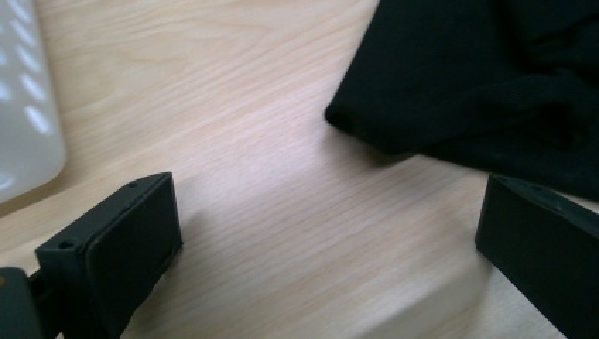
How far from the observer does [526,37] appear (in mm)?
136

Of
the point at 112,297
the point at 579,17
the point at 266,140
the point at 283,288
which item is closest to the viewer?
the point at 112,297

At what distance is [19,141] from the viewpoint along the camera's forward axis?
4.43 inches

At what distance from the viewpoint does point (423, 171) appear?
0.115m

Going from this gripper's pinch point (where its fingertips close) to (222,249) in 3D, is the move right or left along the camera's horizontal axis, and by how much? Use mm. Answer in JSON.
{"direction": "left", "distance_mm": 35}

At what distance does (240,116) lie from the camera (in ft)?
0.401

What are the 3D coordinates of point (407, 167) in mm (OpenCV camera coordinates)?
(41, -1, 116)

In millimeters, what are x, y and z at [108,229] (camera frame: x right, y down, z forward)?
(-39, 12, 62)

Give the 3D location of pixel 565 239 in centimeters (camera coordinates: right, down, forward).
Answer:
(5.6, 1.5, 6.4)

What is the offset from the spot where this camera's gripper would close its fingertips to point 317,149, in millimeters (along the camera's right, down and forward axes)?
(-3, -15, 4)

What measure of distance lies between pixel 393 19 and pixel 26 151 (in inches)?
6.24

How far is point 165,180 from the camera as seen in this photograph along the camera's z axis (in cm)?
8.1

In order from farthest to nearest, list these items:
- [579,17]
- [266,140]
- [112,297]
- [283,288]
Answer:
[579,17]
[266,140]
[283,288]
[112,297]

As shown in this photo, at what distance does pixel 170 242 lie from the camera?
8.3 cm

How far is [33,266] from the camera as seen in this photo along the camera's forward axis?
98mm

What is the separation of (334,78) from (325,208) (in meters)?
0.057

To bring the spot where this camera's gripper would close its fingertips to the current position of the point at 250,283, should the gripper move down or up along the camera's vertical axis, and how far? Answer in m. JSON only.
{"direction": "down", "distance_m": 0.029}

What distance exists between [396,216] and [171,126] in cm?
9.1

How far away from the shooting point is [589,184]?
0.111 meters

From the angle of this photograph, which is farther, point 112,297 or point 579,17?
point 579,17

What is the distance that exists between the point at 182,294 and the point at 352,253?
5.6 centimetres

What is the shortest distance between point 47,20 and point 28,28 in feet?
0.037

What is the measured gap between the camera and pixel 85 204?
4.20 inches

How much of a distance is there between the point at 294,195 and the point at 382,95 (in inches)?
2.19

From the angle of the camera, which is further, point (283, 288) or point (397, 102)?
point (397, 102)

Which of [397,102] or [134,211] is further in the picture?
[397,102]

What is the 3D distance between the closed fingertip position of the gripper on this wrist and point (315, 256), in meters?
0.025
